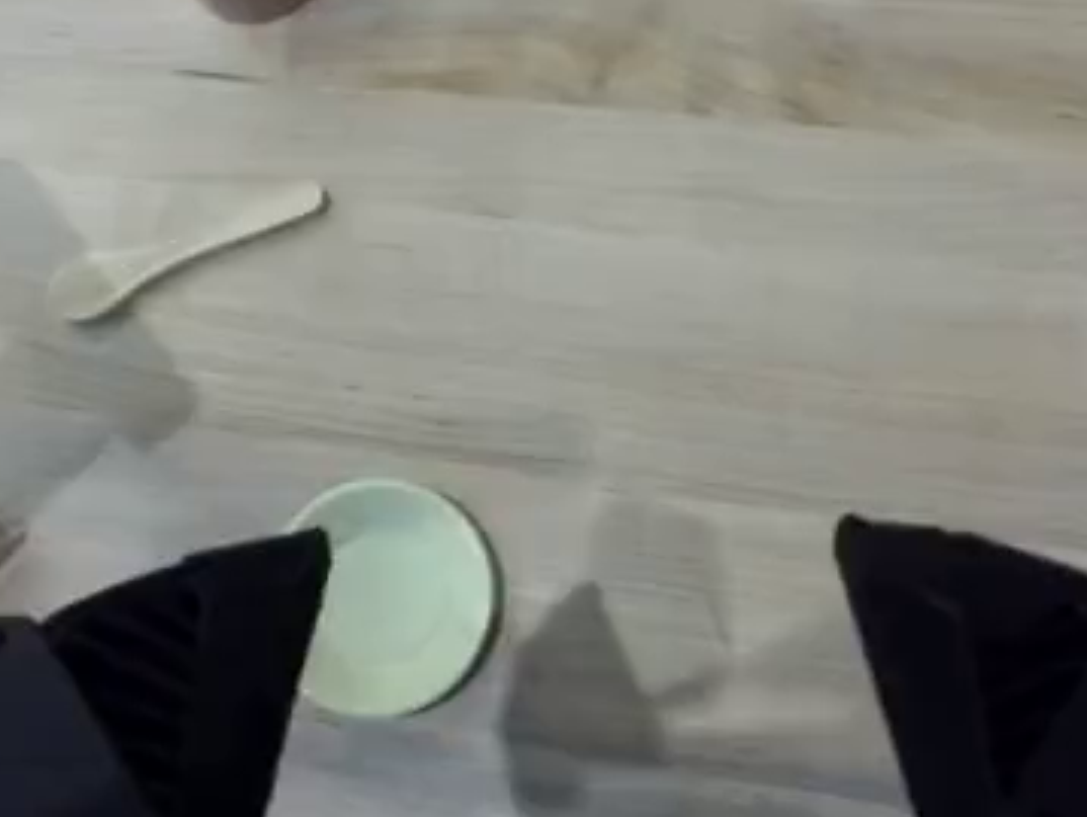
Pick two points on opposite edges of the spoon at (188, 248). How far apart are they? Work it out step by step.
Actual size ≈ 10.9 cm
Edges: (55, 302), (323, 195)
Size in pixels = √((323 − 55)² + (302 − 195)²) = 289 px
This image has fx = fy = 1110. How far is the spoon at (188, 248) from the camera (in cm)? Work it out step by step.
Depth = focal length × actual size / size in pixels = 1110 × 10.9 / 289 = 41.9 cm
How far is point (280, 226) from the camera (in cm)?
41.2
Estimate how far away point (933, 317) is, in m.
0.373
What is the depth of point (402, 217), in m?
0.406
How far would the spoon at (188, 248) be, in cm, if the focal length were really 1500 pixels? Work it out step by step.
Depth = focal length × actual size / size in pixels = 1500 × 10.9 / 289 = 56.6 cm
